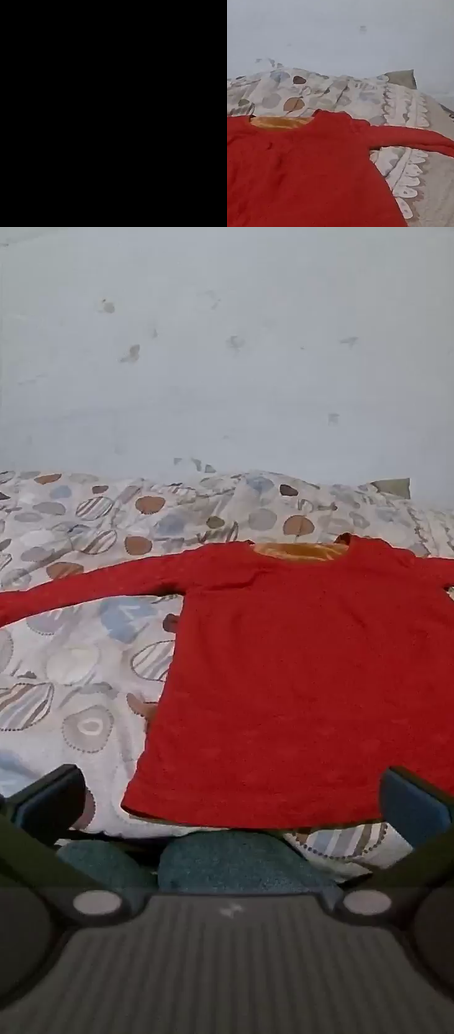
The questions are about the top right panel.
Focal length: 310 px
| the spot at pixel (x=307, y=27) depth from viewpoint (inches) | 69.1 |
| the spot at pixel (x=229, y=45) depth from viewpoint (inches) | 70.6 |
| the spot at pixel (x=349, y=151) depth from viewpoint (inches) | 22.6 |
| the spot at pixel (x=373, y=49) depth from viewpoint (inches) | 69.0 |
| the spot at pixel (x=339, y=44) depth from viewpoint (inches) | 69.3 |
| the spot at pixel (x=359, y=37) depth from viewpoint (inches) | 68.7 |
